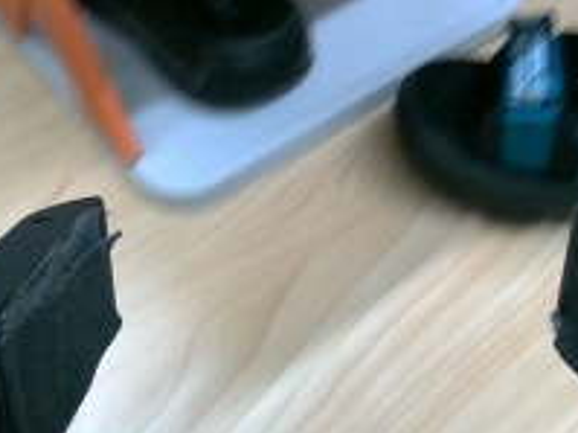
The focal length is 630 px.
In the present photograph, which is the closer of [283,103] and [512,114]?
[512,114]

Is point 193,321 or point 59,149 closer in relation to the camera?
point 193,321

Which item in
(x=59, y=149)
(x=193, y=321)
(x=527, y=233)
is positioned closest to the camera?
(x=193, y=321)

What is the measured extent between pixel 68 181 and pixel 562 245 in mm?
217

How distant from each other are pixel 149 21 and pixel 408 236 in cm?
15.6

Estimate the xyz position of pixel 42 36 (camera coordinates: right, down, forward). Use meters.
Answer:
(-0.124, -0.090, 0.324)

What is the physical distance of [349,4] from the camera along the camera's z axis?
1.153ft

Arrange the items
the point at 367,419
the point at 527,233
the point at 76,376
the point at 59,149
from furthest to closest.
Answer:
the point at 59,149 → the point at 527,233 → the point at 367,419 → the point at 76,376

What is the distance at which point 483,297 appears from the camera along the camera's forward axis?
0.821 ft

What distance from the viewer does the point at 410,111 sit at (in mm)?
270

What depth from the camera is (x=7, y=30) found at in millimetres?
344

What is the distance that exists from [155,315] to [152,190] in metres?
0.057

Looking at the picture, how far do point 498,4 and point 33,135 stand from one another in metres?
0.255

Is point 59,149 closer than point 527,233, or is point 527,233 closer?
point 527,233

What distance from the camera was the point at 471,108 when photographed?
279mm

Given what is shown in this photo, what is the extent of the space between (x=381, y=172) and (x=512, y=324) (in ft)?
0.294

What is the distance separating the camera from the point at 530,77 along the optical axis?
24.7 centimetres

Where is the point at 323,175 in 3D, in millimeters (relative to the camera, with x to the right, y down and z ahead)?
(16, -18, 289)

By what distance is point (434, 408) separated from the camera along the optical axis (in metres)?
0.221

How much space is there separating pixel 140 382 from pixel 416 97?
0.162 m

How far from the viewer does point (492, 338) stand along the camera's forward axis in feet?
0.786

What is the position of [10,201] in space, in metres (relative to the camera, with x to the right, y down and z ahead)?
(-0.120, -0.006, 0.274)

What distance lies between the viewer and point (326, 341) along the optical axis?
237 millimetres
